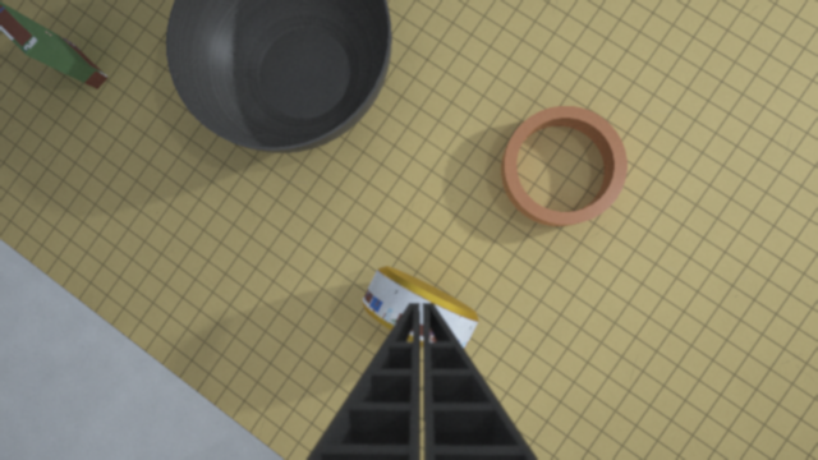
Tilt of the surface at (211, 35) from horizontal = 59°
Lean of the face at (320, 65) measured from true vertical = 90°
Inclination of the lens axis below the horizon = 84°
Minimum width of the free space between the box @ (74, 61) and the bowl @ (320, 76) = 10 centimetres
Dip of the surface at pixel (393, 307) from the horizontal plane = 24°
